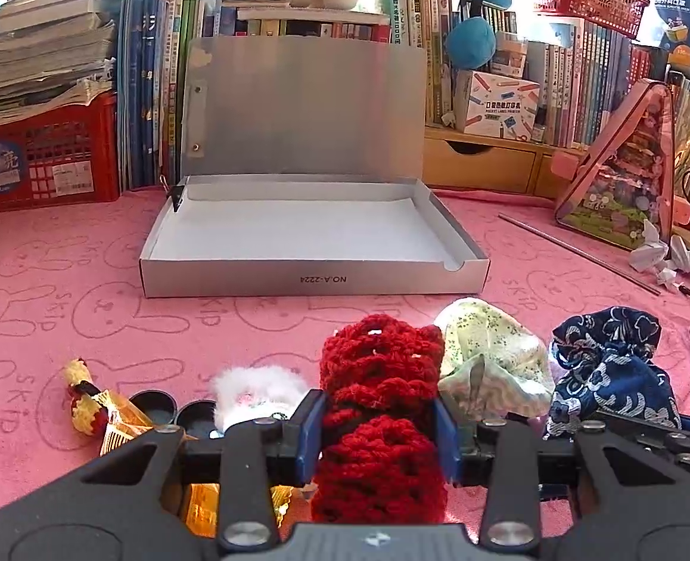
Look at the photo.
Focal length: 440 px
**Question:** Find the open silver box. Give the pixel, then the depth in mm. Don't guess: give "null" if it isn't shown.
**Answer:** <316, 233>, 469 millimetres

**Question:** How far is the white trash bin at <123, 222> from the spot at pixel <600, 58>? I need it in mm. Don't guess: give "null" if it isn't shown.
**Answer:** null

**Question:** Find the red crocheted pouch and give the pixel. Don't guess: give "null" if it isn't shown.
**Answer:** <381, 394>

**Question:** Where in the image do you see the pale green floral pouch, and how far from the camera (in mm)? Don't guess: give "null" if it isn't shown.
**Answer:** <491, 361>, 224 millimetres

